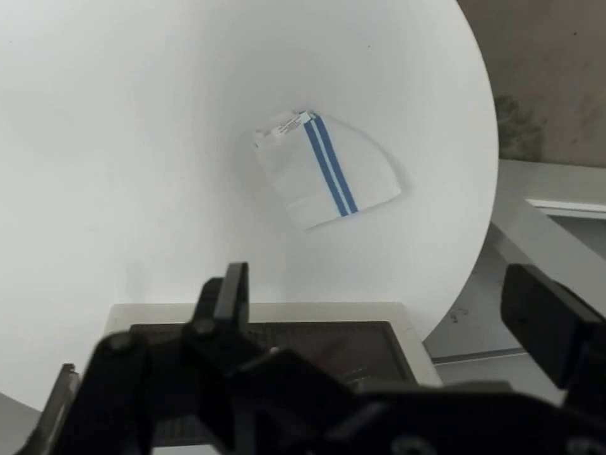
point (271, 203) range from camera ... 647 mm
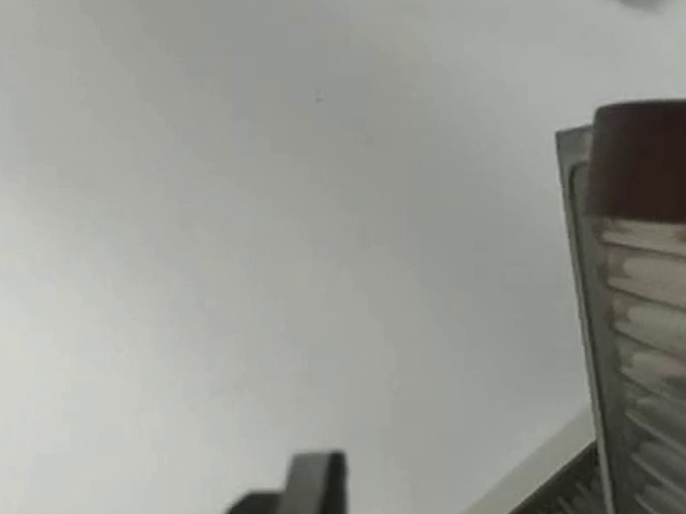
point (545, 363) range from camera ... 633 mm
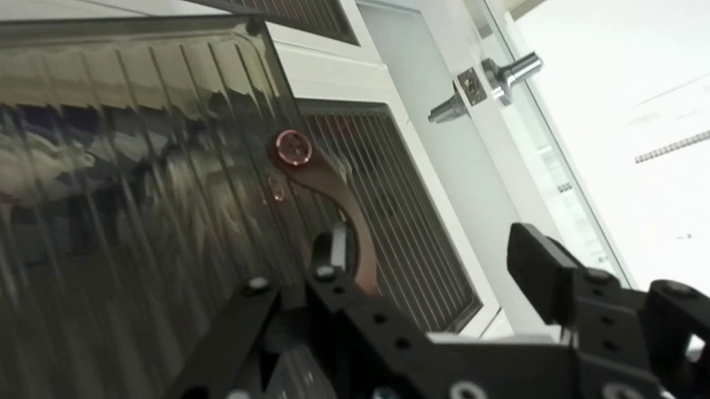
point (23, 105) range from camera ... 174 mm
